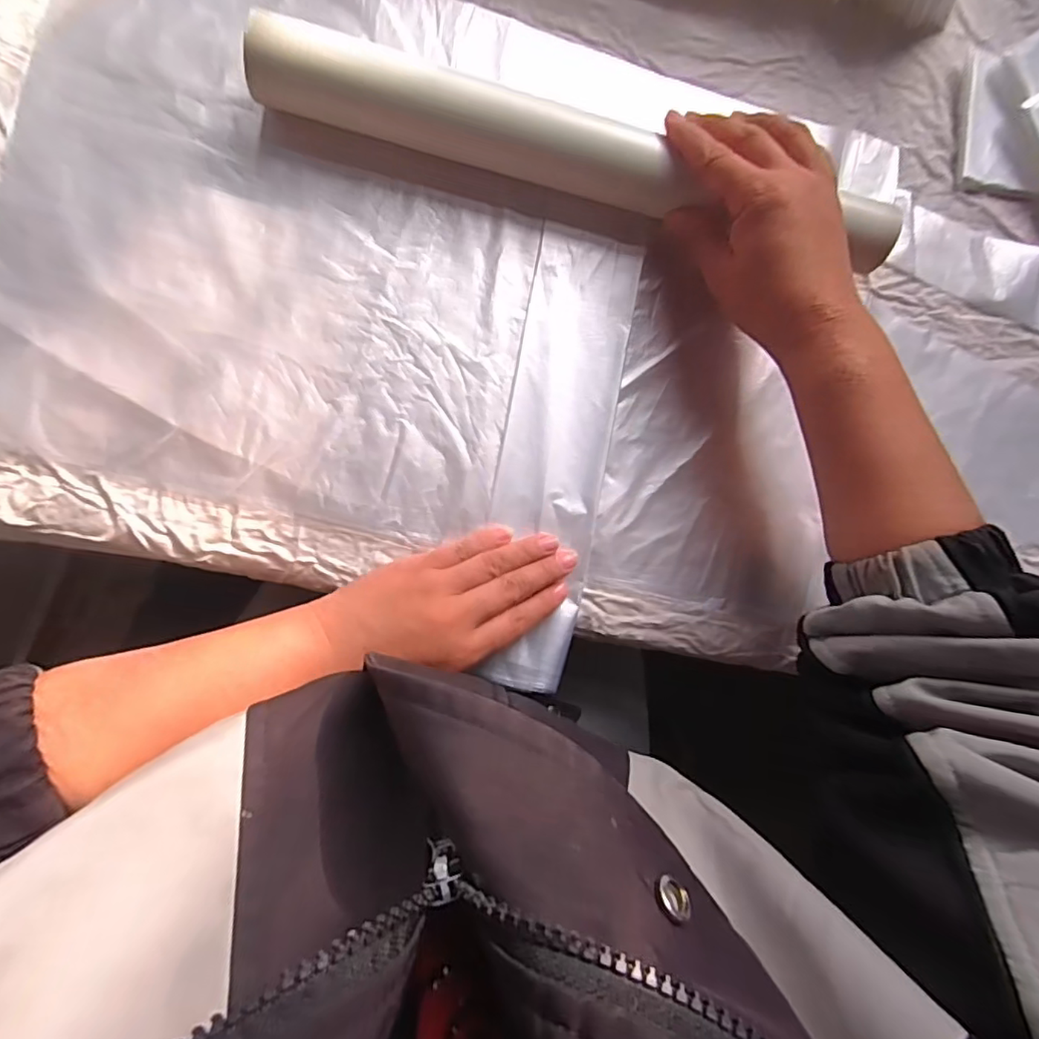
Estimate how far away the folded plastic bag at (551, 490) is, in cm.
33.1
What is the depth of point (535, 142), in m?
0.29
